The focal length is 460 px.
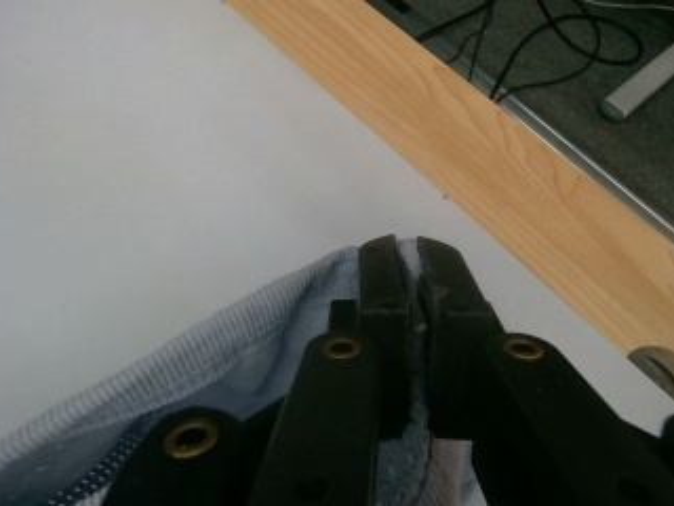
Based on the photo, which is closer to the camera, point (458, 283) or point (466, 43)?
point (458, 283)

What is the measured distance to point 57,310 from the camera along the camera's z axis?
212 millimetres

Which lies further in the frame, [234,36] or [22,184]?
[234,36]

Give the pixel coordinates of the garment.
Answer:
[239,357]

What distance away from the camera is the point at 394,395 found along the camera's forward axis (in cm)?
8.1

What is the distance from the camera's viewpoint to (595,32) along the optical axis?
1.302 meters

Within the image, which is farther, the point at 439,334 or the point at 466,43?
the point at 466,43

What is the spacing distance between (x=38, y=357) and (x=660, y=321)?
0.316 metres

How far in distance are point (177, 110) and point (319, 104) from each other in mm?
81

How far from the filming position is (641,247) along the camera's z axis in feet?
0.883

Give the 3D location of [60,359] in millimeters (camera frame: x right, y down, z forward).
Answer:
(-119, 46, 203)

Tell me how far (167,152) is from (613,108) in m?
1.228

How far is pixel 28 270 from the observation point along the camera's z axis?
0.721 ft

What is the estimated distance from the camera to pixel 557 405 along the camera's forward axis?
0.194 ft

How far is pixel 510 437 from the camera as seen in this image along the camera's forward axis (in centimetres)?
6.3

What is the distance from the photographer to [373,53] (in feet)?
1.061

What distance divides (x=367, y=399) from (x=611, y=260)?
25.9 cm

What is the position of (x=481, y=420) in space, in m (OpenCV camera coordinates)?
(0.024, 0.028, 0.074)
